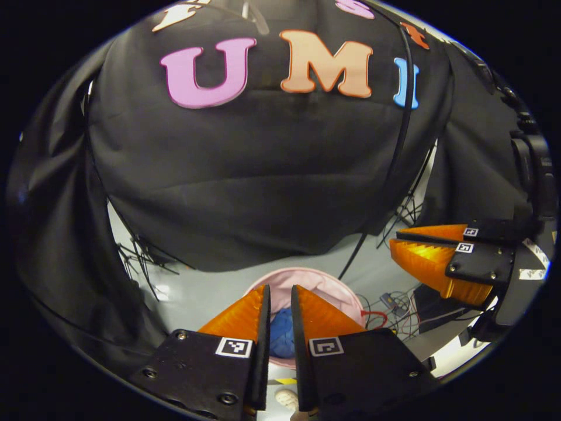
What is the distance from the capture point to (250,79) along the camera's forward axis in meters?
0.404

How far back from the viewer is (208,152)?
50.7cm

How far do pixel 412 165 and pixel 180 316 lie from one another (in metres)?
1.300

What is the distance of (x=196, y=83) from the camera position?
380mm

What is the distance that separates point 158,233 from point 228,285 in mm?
452

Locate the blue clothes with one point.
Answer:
[281, 339]

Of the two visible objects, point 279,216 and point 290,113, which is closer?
point 290,113

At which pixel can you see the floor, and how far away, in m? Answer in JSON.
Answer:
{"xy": [198, 292], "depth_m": 0.786}

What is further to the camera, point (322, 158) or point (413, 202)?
point (413, 202)

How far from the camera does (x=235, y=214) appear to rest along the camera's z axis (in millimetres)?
627

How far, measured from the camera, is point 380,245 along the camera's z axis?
37.95 inches

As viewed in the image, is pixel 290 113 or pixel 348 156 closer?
pixel 290 113

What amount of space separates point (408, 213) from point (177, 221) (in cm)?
109.3

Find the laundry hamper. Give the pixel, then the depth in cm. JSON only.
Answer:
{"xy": [336, 287], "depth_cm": 45.4}

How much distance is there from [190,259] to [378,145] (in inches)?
37.28

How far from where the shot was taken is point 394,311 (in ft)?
2.177

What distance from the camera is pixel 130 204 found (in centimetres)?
50.9

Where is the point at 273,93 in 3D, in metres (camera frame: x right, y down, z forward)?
(-0.021, -0.386, 0.443)

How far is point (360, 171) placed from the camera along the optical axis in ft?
2.171

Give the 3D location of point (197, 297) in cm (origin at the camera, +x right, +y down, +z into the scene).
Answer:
(-41.1, 48.3, 76.3)
